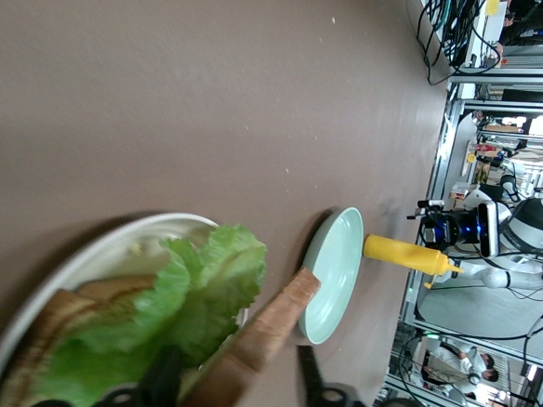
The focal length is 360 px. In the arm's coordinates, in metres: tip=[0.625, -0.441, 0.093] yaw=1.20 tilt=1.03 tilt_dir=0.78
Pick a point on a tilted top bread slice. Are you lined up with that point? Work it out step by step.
Tilted top bread slice: at (267, 335)
Spot straight below the gripper: (204, 345)
Gap right in the picture ≈ 0.002 m
Gap up in the picture ≈ 0.021 m
Picture right, in the arm's axes = (cos(yaw), sin(yaw)) = (cos(1.20), sin(1.20)) = (0.362, 0.932)
Picture up, in the arm's axes = (-sin(yaw), cos(yaw)) = (-0.932, 0.362)
Move = gap right × picture right + gap up × picture up = 0.002 × (0.362, 0.932) + 0.021 × (-0.932, 0.362) = (-0.019, 0.009) m
Target = tip + move = (0.625, -0.441) + (-0.019, 0.009) = (0.606, -0.432) m
Length of the move = √((-0.019)² + 0.009²) = 0.021 m
Lined up (within 0.02 m)? 0.021 ≥ 0.02, so no
